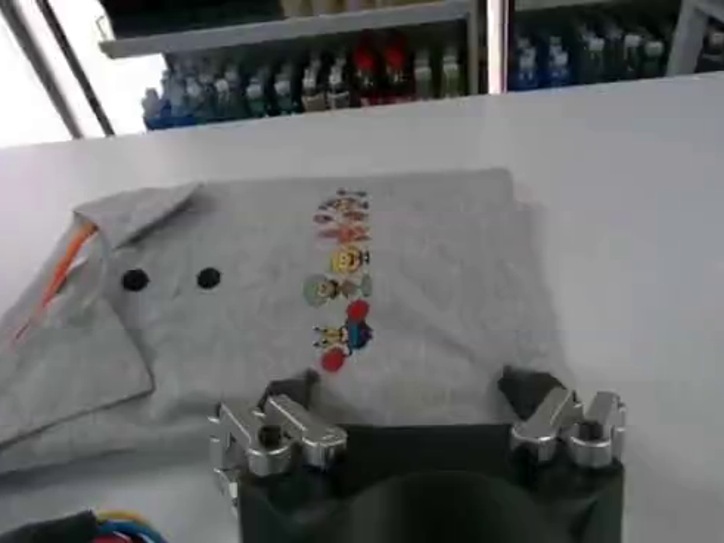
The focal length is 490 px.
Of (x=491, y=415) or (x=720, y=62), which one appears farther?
(x=720, y=62)

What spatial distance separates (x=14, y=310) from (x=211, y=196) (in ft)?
0.429

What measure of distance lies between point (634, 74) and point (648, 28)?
149 millimetres

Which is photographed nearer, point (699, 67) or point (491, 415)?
point (491, 415)

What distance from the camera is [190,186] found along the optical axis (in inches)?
13.10

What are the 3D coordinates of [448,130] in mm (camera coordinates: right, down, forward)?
(79, -127, 437)

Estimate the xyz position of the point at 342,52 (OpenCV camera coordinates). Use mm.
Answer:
(-50, -603, 1364)

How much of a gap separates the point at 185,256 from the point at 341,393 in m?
0.139

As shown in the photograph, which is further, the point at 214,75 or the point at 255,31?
the point at 214,75

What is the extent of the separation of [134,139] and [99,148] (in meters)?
0.036

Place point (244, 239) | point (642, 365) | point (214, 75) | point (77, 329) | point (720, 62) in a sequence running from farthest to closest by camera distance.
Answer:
point (214, 75) → point (720, 62) → point (244, 239) → point (77, 329) → point (642, 365)

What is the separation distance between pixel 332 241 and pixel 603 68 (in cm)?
112.8

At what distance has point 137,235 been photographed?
310 millimetres

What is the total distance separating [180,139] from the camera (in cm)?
51.2

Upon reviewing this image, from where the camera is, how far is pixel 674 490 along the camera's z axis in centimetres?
17.6

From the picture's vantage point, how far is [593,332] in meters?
0.239

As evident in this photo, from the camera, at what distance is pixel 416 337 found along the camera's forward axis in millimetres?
238

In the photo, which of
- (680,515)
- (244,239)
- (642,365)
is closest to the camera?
(680,515)

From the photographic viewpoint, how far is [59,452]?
220mm

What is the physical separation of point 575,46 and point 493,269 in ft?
3.762

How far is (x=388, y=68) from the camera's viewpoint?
1207mm

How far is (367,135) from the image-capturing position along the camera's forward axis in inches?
17.82

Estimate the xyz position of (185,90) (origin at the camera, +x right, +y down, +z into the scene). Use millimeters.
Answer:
(-465, -477, 1337)
